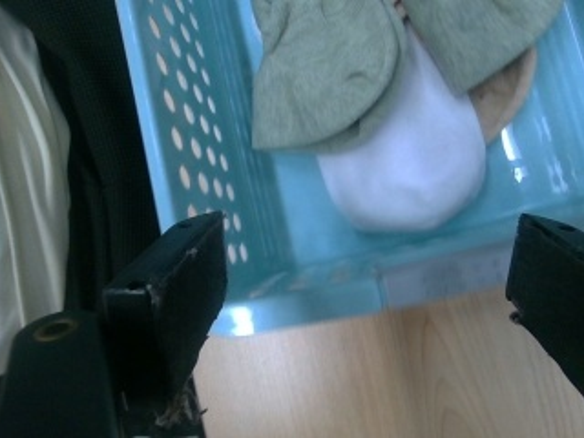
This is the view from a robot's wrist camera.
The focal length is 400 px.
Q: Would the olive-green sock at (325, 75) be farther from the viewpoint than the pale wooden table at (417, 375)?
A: no
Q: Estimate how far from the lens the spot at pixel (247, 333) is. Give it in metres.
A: 0.130 metres
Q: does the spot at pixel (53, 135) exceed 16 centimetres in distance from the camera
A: yes
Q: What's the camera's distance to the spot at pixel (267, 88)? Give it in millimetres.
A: 184 millimetres
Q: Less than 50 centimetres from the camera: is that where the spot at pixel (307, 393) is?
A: yes
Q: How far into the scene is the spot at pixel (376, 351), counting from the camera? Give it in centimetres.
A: 20.2 centimetres
